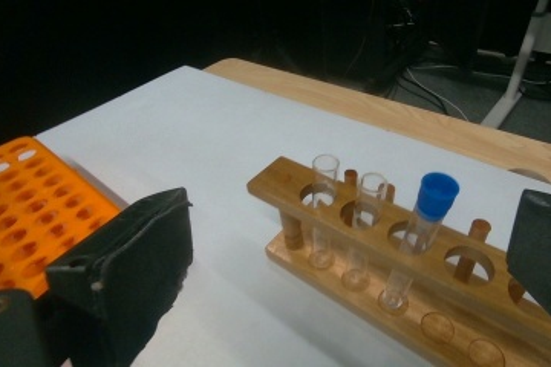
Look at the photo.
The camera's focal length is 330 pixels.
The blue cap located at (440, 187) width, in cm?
Roughly 1.4 centimeters
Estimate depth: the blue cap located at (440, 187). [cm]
Roughly 14.5 centimeters
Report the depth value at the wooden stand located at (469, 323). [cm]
Roughly 20.7 centimeters
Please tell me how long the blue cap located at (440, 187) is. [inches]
Roughly 0.8 inches
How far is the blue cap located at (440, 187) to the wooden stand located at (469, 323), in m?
Roughly 0.115 meters
